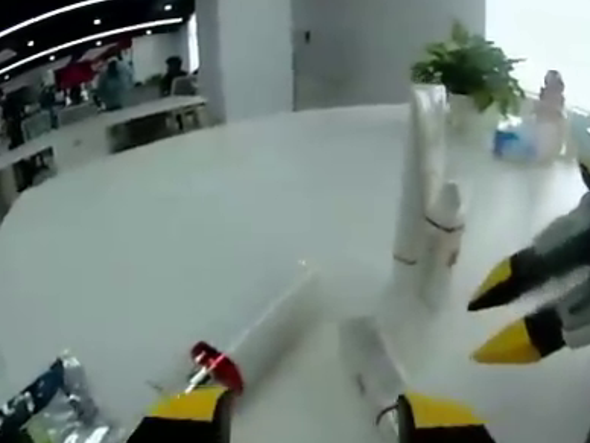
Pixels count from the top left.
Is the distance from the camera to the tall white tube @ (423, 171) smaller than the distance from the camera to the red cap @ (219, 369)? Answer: no
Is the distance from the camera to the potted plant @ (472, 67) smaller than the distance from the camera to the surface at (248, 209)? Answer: no
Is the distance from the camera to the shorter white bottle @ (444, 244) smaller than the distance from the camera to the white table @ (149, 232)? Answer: yes
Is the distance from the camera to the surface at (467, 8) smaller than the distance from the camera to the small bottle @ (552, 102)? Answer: no
